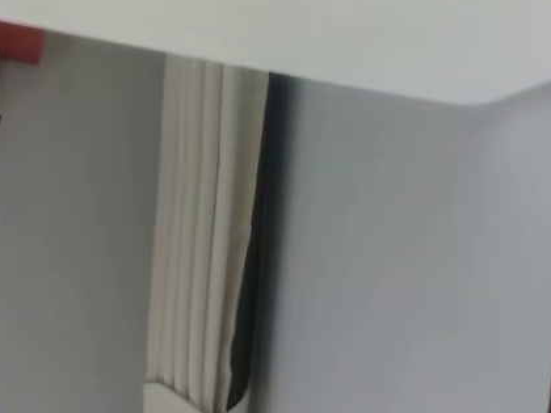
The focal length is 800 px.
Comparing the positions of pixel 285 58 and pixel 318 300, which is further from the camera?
pixel 318 300

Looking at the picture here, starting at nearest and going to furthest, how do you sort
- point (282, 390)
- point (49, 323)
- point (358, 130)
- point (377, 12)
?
point (377, 12) → point (358, 130) → point (282, 390) → point (49, 323)

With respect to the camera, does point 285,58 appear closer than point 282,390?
Yes

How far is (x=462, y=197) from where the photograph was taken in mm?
733

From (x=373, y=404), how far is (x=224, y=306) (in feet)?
1.454

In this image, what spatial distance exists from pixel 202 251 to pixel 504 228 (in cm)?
67.8

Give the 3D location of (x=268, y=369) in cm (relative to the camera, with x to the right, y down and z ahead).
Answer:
(-1.1, 25.0, 123.7)

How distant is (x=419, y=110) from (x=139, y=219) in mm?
771

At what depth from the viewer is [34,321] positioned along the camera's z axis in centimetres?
142.2

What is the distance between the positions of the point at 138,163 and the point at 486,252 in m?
0.911

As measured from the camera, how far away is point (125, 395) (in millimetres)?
1459

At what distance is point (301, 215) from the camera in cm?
114.9

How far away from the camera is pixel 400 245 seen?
846 mm

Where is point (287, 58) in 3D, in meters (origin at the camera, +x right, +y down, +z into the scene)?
(0.009, -0.110, 0.595)

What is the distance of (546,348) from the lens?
23.54 inches

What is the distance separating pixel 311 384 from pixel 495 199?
1.563 feet

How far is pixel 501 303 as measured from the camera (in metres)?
0.659

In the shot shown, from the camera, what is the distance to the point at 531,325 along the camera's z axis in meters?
0.619

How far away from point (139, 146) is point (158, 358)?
401 millimetres

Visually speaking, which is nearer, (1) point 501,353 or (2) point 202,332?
(1) point 501,353

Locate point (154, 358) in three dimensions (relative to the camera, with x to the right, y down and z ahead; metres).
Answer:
(-0.193, 0.245, 1.310)

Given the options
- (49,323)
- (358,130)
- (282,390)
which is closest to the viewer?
(358,130)

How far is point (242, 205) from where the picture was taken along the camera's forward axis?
1.270 meters
